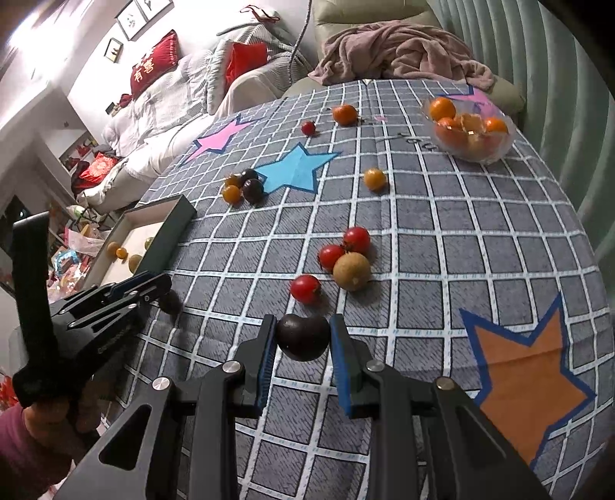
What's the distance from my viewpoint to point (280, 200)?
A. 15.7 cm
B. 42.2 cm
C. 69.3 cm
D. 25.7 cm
D. 25.7 cm

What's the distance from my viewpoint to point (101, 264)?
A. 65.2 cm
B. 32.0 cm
B. 32.0 cm

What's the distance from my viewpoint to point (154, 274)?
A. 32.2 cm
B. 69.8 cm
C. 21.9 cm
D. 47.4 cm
C. 21.9 cm

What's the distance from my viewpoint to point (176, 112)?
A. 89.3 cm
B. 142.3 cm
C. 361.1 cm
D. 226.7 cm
B. 142.3 cm

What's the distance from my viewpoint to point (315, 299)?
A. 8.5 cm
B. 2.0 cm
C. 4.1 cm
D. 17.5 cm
D. 17.5 cm

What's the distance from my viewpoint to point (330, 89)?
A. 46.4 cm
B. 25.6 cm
A. 46.4 cm

